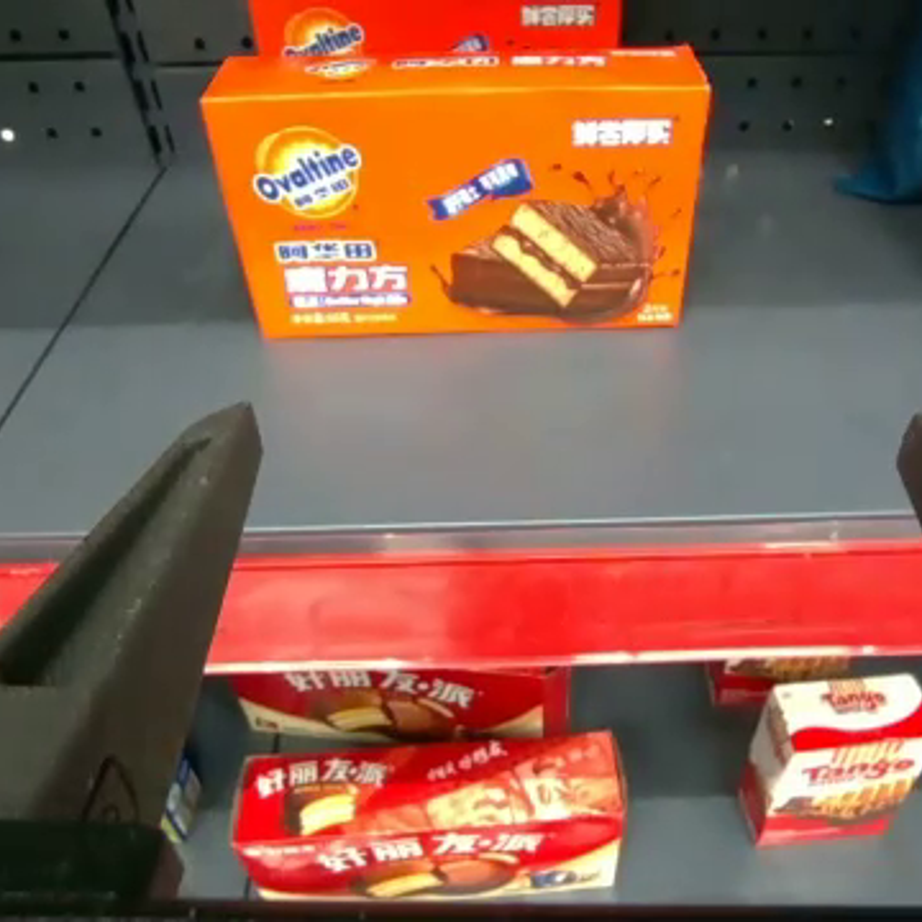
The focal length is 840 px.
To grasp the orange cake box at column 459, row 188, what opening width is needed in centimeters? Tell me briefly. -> Something like 10.1cm.
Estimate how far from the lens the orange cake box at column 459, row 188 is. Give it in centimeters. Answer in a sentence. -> That's 30.0cm.
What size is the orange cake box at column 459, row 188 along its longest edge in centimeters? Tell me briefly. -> Approximately 17.0cm.
